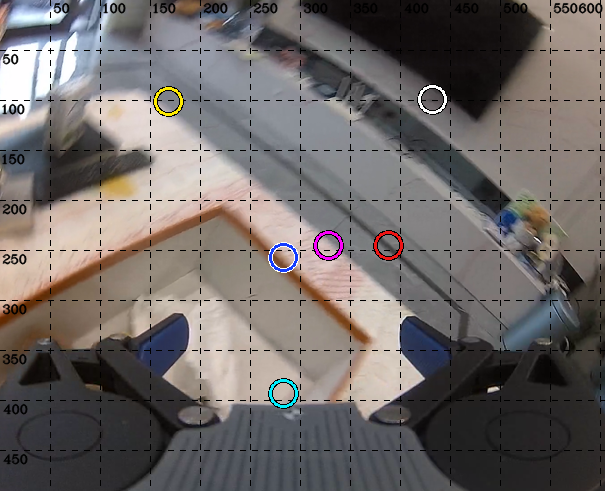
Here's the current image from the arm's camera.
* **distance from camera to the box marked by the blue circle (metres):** 0.33
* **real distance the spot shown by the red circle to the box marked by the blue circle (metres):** 1.20
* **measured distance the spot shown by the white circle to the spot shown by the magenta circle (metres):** 1.32
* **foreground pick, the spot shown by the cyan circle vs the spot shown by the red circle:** spot shown by the cyan circle
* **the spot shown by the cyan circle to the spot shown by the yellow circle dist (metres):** 1.54
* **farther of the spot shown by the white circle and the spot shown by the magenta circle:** spot shown by the white circle
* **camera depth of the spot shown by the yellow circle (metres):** 1.44
